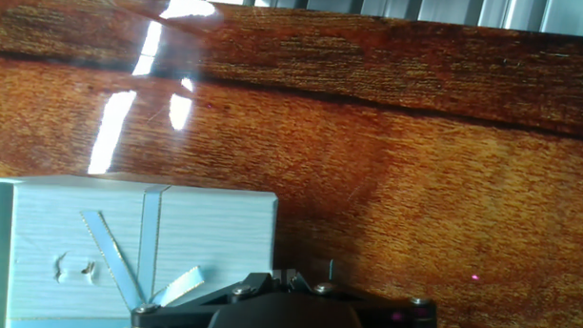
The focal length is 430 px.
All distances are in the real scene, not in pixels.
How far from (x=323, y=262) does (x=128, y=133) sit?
0.19 meters

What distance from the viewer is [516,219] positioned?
0.29 metres

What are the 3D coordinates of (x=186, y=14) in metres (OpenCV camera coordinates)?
(-0.083, -0.117, 0.338)

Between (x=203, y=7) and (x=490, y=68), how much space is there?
0.21 metres

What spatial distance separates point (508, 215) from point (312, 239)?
0.13 meters

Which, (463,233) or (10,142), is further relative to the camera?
(10,142)

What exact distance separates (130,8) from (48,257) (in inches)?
8.24

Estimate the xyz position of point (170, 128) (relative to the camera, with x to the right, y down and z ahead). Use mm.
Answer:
(-96, -28, 340)

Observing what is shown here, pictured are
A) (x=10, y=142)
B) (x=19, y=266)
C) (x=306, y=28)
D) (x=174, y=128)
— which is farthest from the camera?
(x=10, y=142)

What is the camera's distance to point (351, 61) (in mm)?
311

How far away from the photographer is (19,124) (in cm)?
36.9

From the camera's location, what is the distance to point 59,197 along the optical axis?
0.23 meters

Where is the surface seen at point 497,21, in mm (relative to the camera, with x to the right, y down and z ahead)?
(140, -97, 292)

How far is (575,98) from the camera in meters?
0.28

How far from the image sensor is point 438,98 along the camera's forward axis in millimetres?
299

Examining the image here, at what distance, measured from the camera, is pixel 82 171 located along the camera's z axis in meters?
0.36

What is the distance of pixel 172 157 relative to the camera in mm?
340

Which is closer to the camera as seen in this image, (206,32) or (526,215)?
(526,215)

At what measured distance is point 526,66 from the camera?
0.942 ft

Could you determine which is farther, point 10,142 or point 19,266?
point 10,142

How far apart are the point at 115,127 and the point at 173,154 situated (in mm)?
56

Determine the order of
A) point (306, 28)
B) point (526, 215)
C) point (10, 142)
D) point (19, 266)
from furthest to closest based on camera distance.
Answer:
point (10, 142) → point (306, 28) → point (526, 215) → point (19, 266)

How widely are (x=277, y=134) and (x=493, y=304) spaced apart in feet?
0.62
